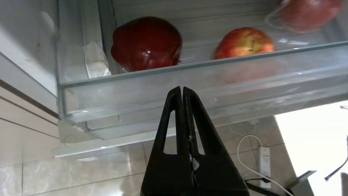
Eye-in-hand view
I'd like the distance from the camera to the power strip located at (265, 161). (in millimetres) 1164 millimetres
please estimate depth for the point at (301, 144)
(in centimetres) 123.7 centimetres
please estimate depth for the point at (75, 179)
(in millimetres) 982 millimetres
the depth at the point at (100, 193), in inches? 38.7 inches
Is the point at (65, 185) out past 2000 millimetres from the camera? no
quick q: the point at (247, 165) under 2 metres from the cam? yes
